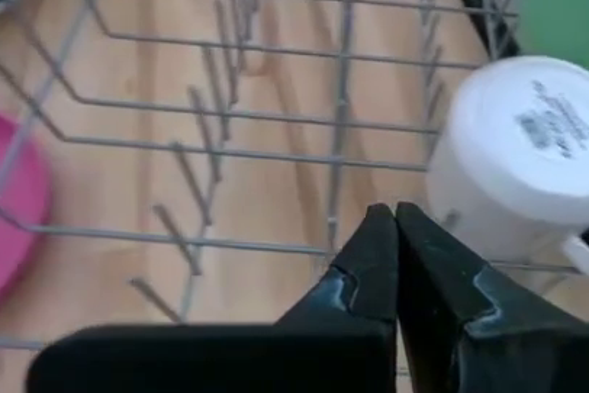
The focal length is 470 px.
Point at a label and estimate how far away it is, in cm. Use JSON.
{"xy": [556, 131], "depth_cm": 24.5}
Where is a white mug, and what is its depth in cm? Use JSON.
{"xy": [537, 163], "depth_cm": 23.6}
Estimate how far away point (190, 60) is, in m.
0.420
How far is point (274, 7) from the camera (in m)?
0.463
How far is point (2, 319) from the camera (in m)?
0.297
